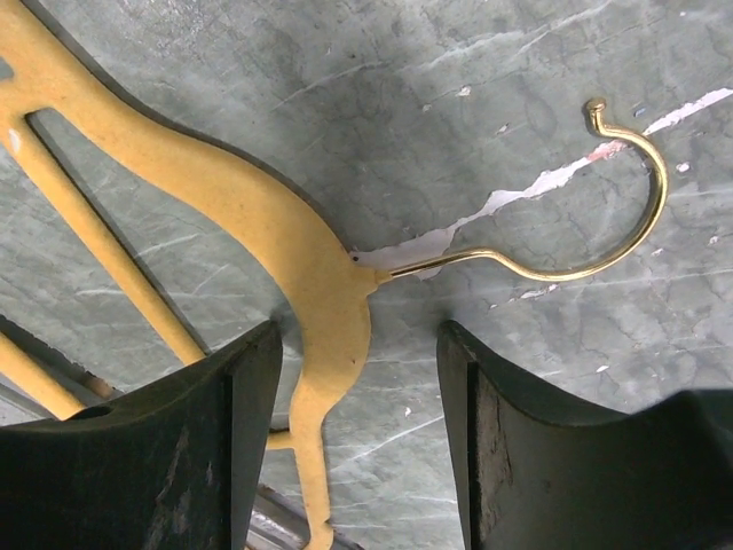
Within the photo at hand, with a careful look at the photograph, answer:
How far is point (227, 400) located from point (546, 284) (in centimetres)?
9.8

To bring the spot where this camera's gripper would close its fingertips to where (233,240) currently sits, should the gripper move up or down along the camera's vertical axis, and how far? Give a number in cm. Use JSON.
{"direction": "up", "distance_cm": 2.6}

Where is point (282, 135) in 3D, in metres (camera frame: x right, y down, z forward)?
(-0.023, -0.033, 0.110)

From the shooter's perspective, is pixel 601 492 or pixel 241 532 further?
pixel 241 532

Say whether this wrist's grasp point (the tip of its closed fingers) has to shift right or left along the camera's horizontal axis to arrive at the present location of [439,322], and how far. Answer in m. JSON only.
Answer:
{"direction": "right", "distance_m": 0.024}

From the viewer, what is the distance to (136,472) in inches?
2.39

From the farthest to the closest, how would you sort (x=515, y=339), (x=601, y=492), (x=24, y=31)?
(x=515, y=339), (x=24, y=31), (x=601, y=492)

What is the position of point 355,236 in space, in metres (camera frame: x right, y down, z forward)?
(-0.006, -0.010, 0.128)

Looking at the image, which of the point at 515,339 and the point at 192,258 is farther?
the point at 515,339

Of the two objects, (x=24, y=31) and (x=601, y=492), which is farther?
(x=24, y=31)

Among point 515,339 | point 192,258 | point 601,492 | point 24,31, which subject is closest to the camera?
point 601,492

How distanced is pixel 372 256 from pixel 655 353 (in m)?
0.109

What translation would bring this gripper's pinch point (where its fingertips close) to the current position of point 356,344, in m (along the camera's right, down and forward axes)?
(-0.003, 0.008, 0.003)

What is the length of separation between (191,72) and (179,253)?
0.053 meters

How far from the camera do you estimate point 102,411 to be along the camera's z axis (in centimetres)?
7.3

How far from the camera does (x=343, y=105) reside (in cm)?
10.5

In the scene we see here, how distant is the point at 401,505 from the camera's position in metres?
0.232

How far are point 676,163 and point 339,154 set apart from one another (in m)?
0.086

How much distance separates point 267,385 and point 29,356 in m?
0.098

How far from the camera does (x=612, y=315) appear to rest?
0.482 feet

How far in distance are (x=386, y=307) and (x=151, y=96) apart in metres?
0.087

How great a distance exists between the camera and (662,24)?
94 mm

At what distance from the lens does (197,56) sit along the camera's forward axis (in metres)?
0.099

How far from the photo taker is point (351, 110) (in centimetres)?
10.6

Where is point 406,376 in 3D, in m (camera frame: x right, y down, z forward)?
(0.011, 0.039, 0.167)

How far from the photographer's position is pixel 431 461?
20.5cm

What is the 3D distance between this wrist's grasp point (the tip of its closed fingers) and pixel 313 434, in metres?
0.067
